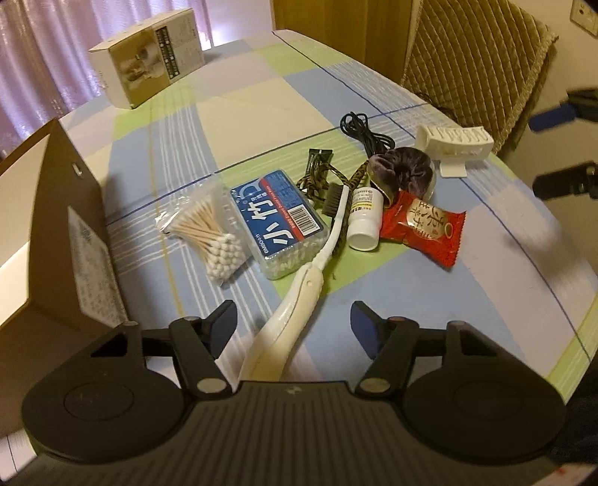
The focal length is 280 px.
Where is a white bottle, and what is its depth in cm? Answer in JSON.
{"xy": [368, 201], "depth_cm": 21.5}
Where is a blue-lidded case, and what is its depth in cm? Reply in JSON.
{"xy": [287, 233], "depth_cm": 20.0}
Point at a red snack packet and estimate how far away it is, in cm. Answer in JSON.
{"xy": [412, 221], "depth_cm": 20.3}
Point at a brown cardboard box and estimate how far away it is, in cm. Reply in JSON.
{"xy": [140, 61], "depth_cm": 35.5}
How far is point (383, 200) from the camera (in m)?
0.225
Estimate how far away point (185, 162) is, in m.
0.302
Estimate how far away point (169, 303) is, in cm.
20.7
